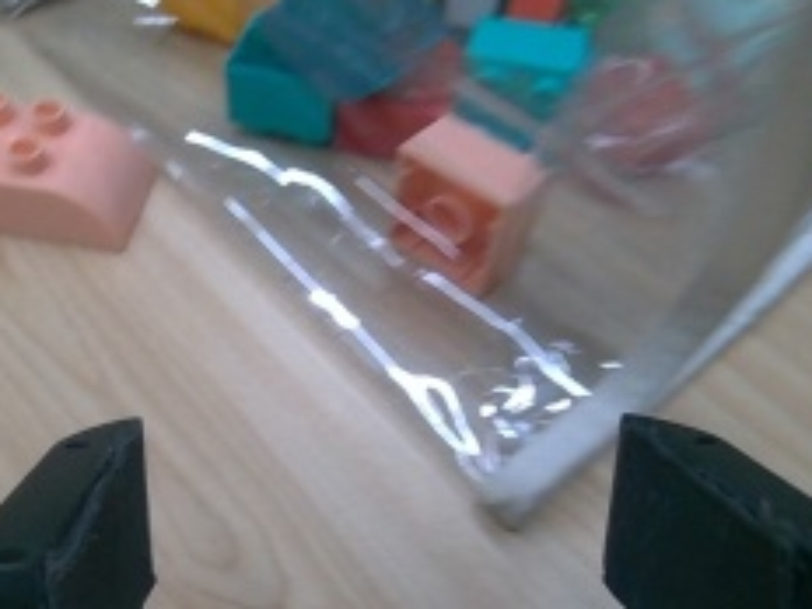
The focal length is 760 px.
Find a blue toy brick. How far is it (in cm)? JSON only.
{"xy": [274, 106], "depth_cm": 21.9}
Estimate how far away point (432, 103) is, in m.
0.210
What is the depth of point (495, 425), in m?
0.178
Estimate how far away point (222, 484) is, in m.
0.168
